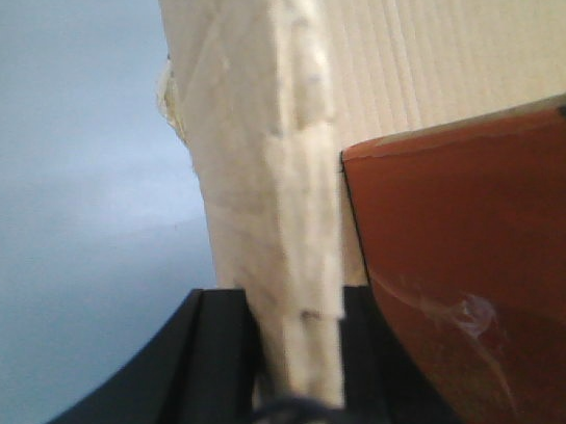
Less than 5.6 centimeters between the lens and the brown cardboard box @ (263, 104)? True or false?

False

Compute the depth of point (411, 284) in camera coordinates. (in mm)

192 millimeters

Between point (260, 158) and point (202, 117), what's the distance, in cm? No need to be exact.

5 centimeters

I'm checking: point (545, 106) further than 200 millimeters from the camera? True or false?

False

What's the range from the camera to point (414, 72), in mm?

258 millimeters

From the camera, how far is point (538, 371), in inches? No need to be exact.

6 inches

